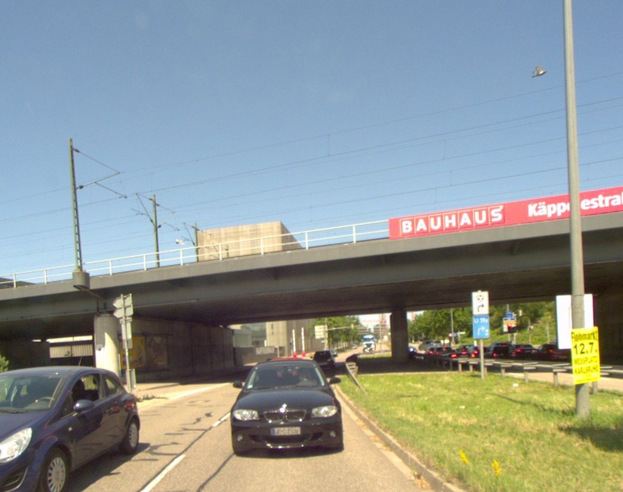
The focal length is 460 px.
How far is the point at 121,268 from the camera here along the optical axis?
90.0 ft

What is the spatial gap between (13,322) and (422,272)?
96.0 ft

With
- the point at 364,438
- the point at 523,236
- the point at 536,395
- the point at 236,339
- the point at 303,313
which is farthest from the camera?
the point at 236,339

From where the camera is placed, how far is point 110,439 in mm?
5958

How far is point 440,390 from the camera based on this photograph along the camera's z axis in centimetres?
1570

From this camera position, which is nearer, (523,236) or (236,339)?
(523,236)

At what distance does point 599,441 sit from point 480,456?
2345 millimetres

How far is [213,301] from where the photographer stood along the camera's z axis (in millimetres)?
27616

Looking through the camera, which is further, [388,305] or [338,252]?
[388,305]

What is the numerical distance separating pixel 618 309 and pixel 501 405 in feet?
103

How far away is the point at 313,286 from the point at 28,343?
165ft

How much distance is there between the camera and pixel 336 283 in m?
25.9

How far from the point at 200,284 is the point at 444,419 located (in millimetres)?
21025

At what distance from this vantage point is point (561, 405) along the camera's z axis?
10596 millimetres

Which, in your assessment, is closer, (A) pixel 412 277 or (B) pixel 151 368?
(A) pixel 412 277

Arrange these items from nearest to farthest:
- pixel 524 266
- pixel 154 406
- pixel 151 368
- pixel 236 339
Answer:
pixel 154 406 < pixel 524 266 < pixel 151 368 < pixel 236 339

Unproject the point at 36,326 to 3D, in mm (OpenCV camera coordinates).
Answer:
(-23914, 6621, 38138)

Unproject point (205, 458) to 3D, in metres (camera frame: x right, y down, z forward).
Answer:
(-1.73, 3.37, 6.87)

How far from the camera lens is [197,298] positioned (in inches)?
1100

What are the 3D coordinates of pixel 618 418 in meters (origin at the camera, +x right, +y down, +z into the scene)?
(5.78, 3.25, 8.77)

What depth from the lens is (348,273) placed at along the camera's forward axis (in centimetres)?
2584

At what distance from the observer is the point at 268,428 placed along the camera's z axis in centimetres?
648

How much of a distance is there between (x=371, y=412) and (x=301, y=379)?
8.18ft
